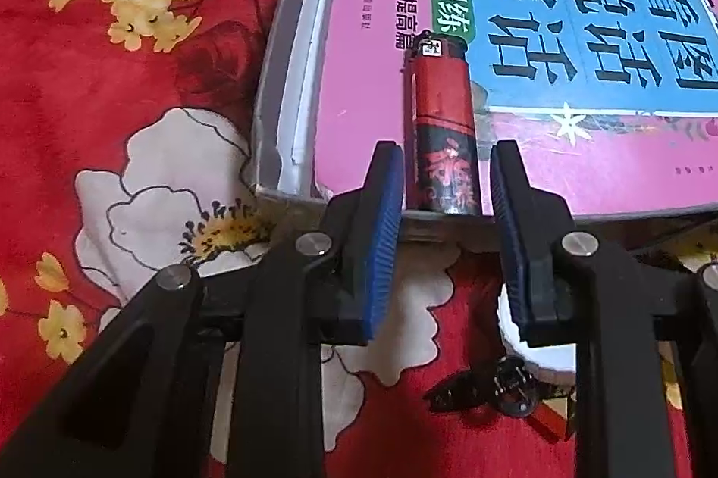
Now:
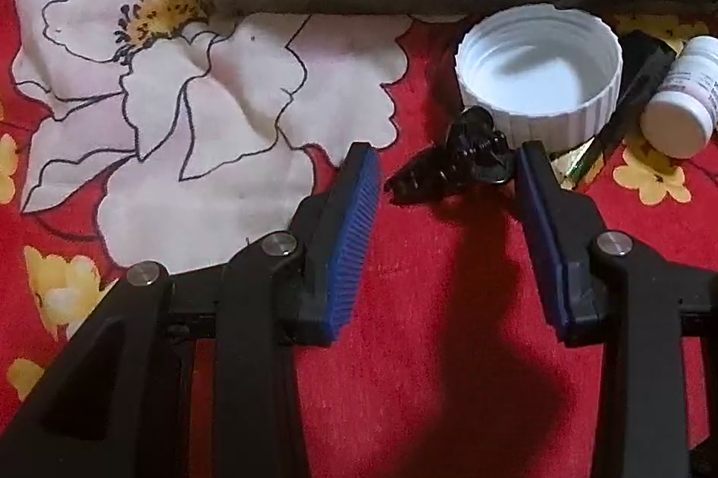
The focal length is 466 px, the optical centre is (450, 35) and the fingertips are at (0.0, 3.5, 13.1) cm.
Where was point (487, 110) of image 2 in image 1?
[521, 359]
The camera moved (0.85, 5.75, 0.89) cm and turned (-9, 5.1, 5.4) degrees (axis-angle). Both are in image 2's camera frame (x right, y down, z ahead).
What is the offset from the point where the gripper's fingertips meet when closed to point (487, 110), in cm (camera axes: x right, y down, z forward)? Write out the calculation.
Match in image 1: (521, 359)
Lens distortion: too large to triangulate
Estimated depth ≈ 12.4 cm
Right of the camera = (x − centre x) × depth ÷ focal length = (487 − 450) × 12.4 ÷ 466 = 1.0 cm
Down from the camera = (y − centre y) × depth ÷ focal length = (110 − 35) × 12.4 ÷ 466 = 2.0 cm
Offset = (right, down, depth) − fingertips = (1.0, 2.0, 12.4) − (0.0, 3.5, 13.1) = (1.0, -1.5, -0.7) cm
Between the fingers? maybe
